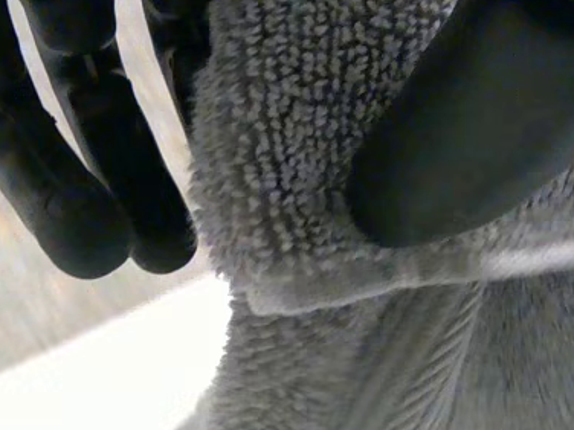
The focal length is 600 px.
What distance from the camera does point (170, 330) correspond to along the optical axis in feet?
1.878

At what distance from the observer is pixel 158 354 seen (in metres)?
0.529

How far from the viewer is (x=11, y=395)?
55.6 centimetres

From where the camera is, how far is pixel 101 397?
485 millimetres

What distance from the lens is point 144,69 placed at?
622 millimetres

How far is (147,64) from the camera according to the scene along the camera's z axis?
62.2 centimetres

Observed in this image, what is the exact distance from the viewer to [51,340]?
632 millimetres

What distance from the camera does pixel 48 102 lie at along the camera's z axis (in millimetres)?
602

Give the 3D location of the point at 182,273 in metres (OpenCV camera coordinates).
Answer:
(-0.118, 0.067, 0.669)

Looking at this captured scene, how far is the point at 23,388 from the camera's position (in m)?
0.561
